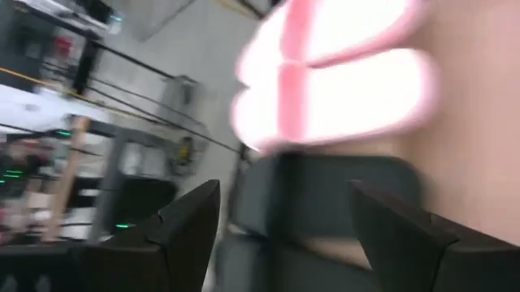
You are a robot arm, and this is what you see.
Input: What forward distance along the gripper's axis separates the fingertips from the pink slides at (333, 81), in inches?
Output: 6.9 in
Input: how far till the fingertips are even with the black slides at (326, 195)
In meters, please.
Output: 0.116 m
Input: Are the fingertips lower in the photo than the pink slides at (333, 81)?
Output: Yes
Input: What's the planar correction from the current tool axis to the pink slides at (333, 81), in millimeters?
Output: Right by 61 mm / up by 29 mm
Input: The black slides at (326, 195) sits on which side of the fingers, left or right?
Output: Right
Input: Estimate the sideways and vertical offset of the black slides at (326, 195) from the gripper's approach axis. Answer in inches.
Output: Right by 1.9 in / down by 2.7 in
